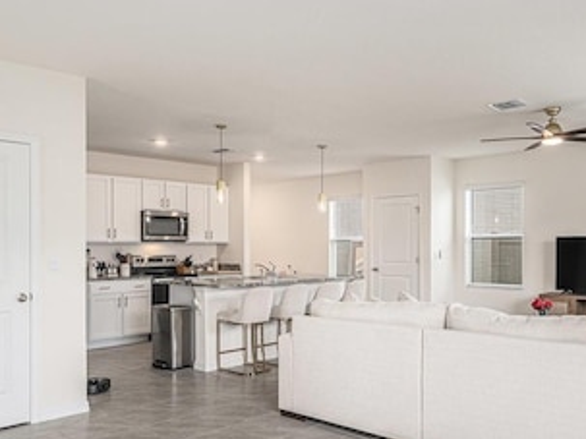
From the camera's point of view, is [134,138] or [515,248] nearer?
[134,138]

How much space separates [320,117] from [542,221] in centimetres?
385

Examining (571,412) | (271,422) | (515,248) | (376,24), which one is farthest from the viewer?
(515,248)

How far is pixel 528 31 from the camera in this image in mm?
3718

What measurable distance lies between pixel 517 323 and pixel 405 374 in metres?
0.76

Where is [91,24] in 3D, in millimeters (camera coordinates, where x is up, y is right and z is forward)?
(1128, -1169, 3547)

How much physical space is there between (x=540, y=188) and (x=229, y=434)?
19.1 ft

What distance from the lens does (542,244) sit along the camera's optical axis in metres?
8.04

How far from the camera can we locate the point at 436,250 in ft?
28.0

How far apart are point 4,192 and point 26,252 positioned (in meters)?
0.45

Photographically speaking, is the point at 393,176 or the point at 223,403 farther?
the point at 393,176

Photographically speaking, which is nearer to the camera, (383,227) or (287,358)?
(287,358)

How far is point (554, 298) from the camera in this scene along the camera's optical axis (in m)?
7.36

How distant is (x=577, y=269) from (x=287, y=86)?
4815 mm

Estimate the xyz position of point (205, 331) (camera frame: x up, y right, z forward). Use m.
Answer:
(-1.17, -0.90, 6.14)

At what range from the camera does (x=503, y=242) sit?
860 cm

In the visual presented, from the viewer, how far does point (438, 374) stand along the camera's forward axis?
3538mm

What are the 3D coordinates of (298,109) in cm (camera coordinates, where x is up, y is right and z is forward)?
(102, 5, 569)

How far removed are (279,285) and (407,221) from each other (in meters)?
2.99

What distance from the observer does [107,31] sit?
367 cm

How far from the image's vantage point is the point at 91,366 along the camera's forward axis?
252 inches

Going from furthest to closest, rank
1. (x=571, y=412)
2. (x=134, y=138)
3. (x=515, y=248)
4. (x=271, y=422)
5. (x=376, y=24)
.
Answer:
(x=515, y=248)
(x=134, y=138)
(x=271, y=422)
(x=376, y=24)
(x=571, y=412)

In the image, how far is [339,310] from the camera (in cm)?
431
